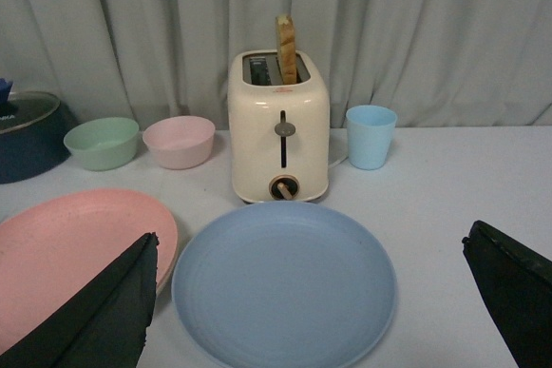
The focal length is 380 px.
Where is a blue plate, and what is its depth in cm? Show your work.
Location: (285, 282)
Edge pixels: (172, 287), (396, 287)
Size in the image = 396 - 172 = 224 px
Real size: about 22.1 cm
Distance = focal length * real size / size in the image = 380 * 22.1 / 224 = 37.5 cm
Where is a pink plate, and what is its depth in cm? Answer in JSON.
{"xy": [57, 261], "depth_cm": 43.3}
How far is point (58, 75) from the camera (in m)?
0.633
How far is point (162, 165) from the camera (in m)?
0.604
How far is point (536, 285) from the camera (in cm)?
7.6
